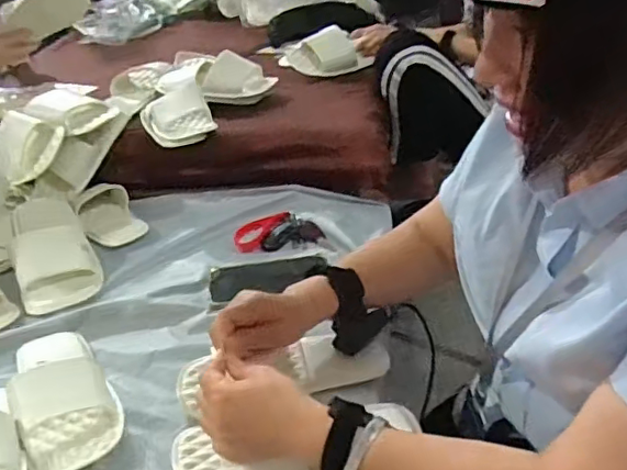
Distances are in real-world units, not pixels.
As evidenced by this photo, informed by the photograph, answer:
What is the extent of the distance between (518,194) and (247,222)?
1.445 feet

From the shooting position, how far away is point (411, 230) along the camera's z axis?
2.391 ft

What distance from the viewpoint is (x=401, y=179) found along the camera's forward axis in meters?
1.247

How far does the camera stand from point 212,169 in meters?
1.006

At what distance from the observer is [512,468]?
0.475 metres

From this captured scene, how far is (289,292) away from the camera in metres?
0.631

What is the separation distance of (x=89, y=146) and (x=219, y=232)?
0.280 metres

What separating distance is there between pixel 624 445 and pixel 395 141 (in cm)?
78.7

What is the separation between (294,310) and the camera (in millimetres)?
627

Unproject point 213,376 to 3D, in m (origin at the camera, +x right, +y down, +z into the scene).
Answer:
(-0.090, 0.127, 0.557)

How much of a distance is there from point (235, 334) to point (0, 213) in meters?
0.537

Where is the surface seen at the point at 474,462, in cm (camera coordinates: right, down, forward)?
(12.3, 17.4, 48.5)

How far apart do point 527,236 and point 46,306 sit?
23.66 inches

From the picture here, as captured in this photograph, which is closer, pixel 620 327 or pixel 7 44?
pixel 620 327

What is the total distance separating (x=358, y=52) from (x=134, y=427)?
0.846 m

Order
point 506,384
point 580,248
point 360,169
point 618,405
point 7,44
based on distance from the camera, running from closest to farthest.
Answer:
point 618,405 < point 580,248 < point 506,384 < point 360,169 < point 7,44

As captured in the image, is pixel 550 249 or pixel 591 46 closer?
pixel 591 46

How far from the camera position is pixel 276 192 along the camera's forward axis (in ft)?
3.172

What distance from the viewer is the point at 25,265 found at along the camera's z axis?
83.3cm

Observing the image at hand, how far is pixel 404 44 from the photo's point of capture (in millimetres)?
1061

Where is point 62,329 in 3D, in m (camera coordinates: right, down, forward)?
(-0.311, 0.118, 0.757)

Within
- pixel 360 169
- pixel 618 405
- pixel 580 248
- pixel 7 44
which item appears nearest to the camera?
pixel 618 405

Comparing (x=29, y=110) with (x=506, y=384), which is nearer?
(x=506, y=384)
